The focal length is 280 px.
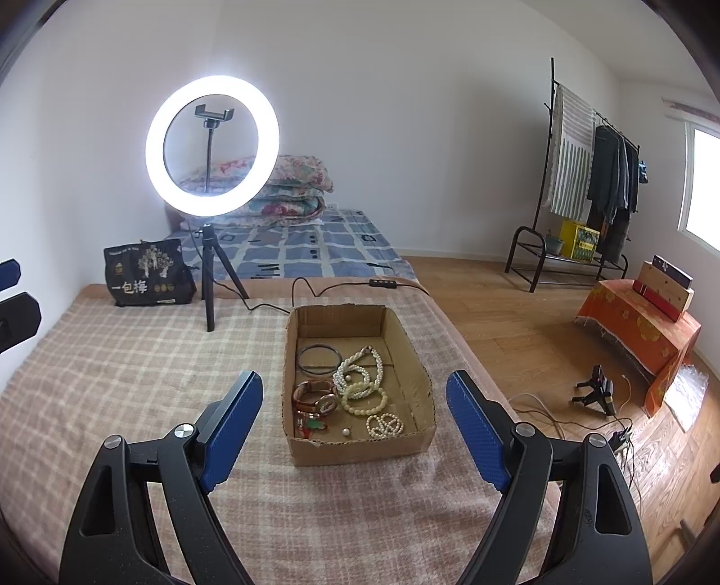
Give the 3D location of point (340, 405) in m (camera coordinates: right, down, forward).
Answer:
(-0.018, 0.141, 0.350)

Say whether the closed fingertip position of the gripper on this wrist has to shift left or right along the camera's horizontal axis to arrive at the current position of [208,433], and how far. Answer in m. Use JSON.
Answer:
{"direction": "left", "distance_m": 0.047}

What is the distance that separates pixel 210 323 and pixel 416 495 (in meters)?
0.454

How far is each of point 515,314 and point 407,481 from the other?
4.274ft

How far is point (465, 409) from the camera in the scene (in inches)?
3.63

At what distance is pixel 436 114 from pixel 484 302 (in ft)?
3.959

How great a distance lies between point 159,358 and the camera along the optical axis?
387 millimetres

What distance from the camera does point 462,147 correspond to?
5.100 ft

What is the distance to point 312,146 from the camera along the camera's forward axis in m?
1.469

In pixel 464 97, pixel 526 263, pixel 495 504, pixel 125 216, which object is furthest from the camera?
pixel 526 263

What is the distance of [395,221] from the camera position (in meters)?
1.784

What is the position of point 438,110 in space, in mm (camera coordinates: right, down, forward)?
(541, -1210, 1413)

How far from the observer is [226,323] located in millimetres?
500

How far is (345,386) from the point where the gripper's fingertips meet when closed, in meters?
0.263

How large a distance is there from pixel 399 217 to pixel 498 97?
1.196 metres

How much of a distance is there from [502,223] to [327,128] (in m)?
1.436

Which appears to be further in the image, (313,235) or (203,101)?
(313,235)

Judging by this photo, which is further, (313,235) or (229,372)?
(313,235)

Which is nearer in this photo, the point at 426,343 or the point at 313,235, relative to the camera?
the point at 426,343

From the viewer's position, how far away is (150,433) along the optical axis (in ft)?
0.854

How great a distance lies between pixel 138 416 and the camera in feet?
0.909

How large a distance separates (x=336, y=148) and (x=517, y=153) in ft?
4.372

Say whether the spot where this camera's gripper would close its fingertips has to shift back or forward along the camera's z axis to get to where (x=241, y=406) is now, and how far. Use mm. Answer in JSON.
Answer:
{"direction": "back", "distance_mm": 37}

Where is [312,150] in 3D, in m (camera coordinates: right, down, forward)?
(-0.249, -0.891, 1.481)

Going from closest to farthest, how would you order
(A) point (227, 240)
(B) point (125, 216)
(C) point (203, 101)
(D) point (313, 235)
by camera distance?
(C) point (203, 101), (B) point (125, 216), (A) point (227, 240), (D) point (313, 235)

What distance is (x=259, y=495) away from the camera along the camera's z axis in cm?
22.9

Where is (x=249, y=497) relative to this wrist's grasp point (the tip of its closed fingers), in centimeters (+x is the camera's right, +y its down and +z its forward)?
(-11.3, 17.5, 9.5)
